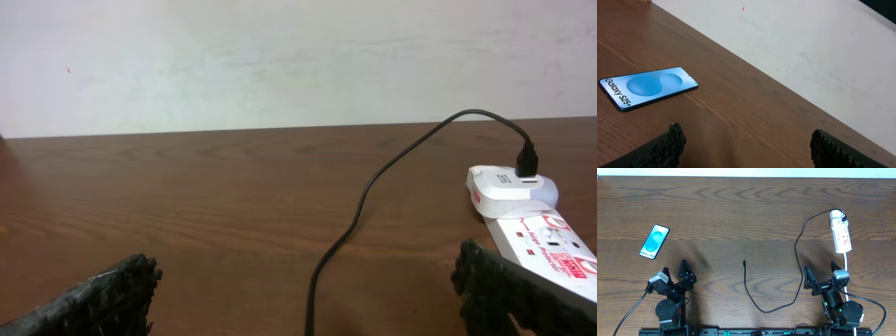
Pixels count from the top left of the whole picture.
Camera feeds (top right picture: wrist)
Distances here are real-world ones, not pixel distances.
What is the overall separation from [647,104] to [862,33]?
0.630 metres

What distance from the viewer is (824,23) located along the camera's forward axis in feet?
1.649

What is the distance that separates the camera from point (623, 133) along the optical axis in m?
0.213

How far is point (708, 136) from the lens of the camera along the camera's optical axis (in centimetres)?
27.6

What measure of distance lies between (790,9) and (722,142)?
46.6 centimetres

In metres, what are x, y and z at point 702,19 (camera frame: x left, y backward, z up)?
(0.175, -0.589, 0.252)

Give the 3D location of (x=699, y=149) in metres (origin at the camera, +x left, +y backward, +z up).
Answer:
(0.080, -0.249, -0.108)

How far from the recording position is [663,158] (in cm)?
7.9

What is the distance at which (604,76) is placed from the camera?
10.38 inches

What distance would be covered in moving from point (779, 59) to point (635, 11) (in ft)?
1.708

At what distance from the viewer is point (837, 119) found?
25.10 inches

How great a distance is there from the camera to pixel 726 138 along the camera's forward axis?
0.291 metres

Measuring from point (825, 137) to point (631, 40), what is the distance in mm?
459

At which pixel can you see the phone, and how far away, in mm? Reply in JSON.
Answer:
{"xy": [649, 87], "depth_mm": 283}

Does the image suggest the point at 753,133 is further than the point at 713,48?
No

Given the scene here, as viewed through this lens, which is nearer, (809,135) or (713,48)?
(809,135)

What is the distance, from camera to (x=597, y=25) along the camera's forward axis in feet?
1.152

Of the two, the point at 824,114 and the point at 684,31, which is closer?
the point at 684,31
